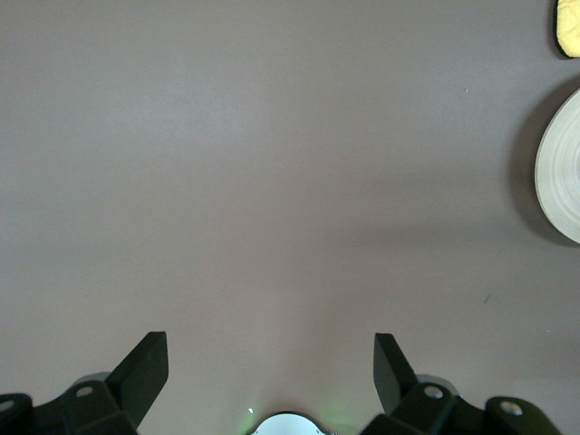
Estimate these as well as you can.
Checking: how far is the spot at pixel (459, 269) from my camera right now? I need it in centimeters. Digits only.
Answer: 64.4
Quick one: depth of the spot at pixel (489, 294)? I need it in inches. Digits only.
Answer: 25.7
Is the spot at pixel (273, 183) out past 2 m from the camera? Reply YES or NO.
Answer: NO
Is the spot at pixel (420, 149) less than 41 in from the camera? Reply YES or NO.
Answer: YES
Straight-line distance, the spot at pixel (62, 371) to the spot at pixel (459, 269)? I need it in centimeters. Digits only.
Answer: 81.8
